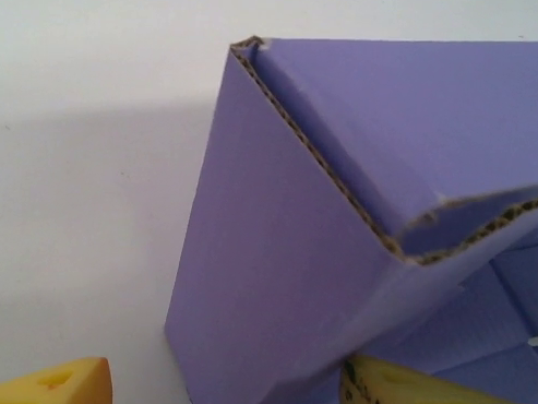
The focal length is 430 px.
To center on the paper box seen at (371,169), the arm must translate right.
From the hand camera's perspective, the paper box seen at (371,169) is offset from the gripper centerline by 5.4 cm up.
